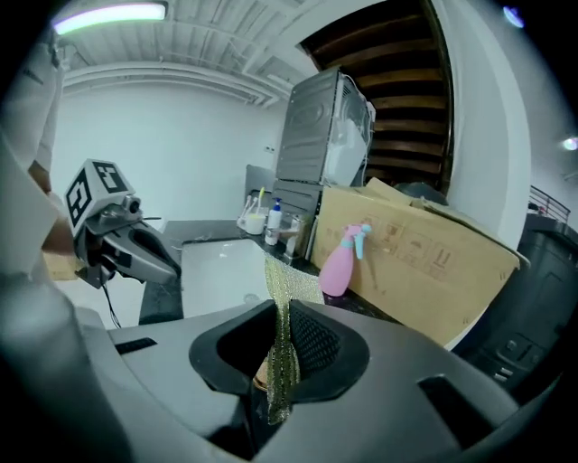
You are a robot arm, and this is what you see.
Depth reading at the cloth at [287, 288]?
11.5 cm
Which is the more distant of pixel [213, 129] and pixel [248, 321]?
pixel [213, 129]
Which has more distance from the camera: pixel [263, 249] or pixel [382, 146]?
pixel [382, 146]
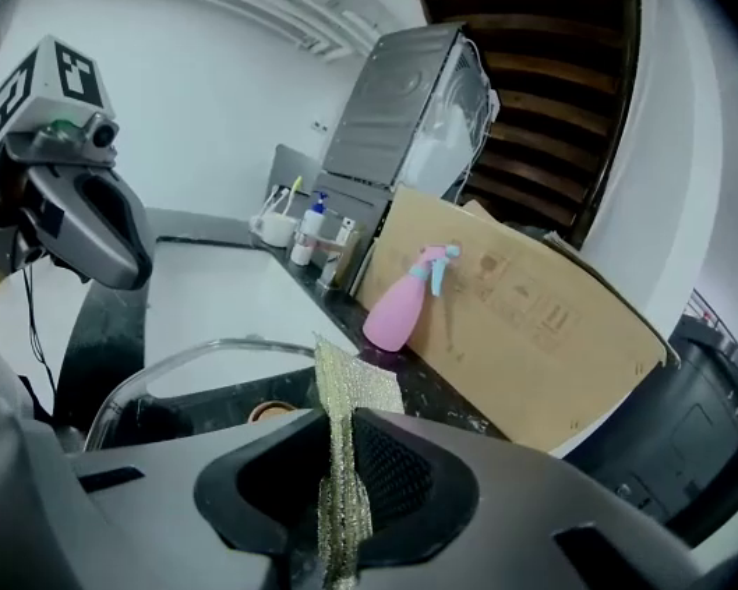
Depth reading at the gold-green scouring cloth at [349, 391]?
11.4 cm
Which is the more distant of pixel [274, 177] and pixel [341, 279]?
pixel [274, 177]
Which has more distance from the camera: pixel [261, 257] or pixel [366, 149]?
pixel [366, 149]
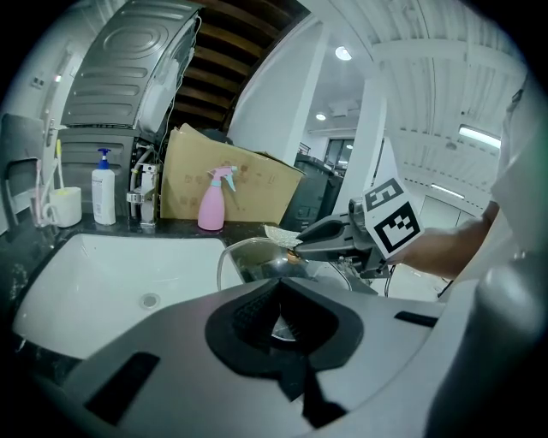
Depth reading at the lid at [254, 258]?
31.0 cm
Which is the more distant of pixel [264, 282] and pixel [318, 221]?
pixel [318, 221]
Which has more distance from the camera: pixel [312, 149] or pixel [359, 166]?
pixel [312, 149]
